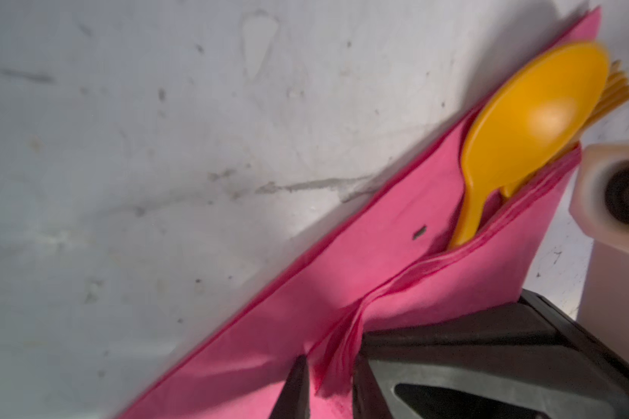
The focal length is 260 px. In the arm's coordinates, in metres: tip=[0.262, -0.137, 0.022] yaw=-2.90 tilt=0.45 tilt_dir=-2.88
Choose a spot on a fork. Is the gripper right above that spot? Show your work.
Fork: pixel (615, 87)
Spot straight below the gripper: (329, 371)
Error right in the image ≈ 0.102 m
Error up in the image ≈ 0.089 m
Image right, in the arm's axes = (cos(yaw), sin(yaw)) = (cos(-2.90), sin(-2.90)) = (-0.971, -0.239)
Image up, in the arm's axes = (-sin(yaw), cos(yaw)) = (0.239, -0.971)
Move = error right × image right + error up × image up = 0.102 × (-0.971, -0.239) + 0.089 × (0.239, -0.971) = (-0.078, -0.111) m
Target = tip + move = (0.262, -0.137) + (-0.078, -0.111) = (0.184, -0.248) m
Distance to move = √((-0.078)² + (-0.111)²) = 0.136 m
Lined up (within 0.02 m)? 0.136 ≥ 0.02, so no
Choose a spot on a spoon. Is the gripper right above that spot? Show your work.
Spoon: pixel (529, 118)
Spot straight below the gripper: (329, 371)
Error right in the image ≈ 0.065 m
Error up in the image ≈ 0.081 m
Image right, in the arm's axes = (cos(yaw), sin(yaw)) = (cos(-2.90), sin(-2.90)) = (-0.971, -0.239)
Image up, in the arm's axes = (-sin(yaw), cos(yaw)) = (0.239, -0.971)
Move = error right × image right + error up × image up = 0.065 × (-0.971, -0.239) + 0.081 × (0.239, -0.971) = (-0.044, -0.094) m
Target = tip + move = (0.262, -0.137) + (-0.044, -0.094) = (0.218, -0.231) m
Distance to move = √((-0.044)² + (-0.094)²) = 0.104 m
Lined up (within 0.02 m)? 0.104 ≥ 0.02, so no
